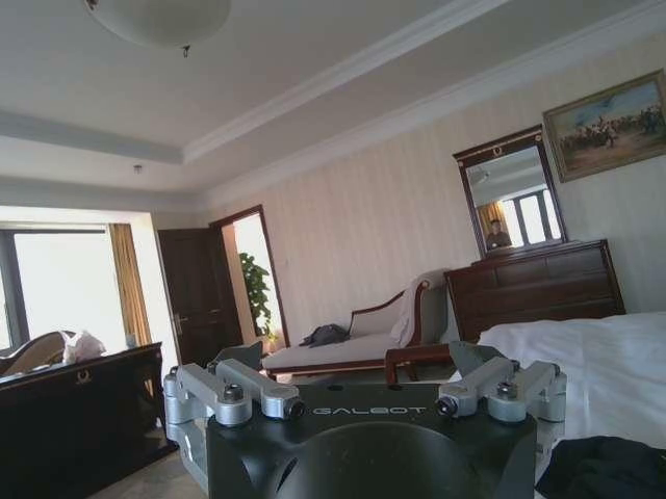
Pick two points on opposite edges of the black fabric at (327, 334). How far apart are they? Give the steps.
Physical span ≈ 46.6 cm
Opposite edges: (304, 338), (347, 331)
Apparent span = √((347 - 304)² + (338 - 331)²) = 44 px
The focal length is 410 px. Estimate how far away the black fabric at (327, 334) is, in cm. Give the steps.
Distance from the camera = focal length · physical span / apparent span = 410 · 46.6 / 44 = 434.2 cm
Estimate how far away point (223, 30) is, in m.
2.435
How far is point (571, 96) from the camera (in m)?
3.230
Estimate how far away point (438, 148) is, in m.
3.802
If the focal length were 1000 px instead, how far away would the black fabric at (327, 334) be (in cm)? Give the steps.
Distance from the camera = focal length · physical span / apparent span = 1000 · 46.6 / 44 = 1059.1 cm
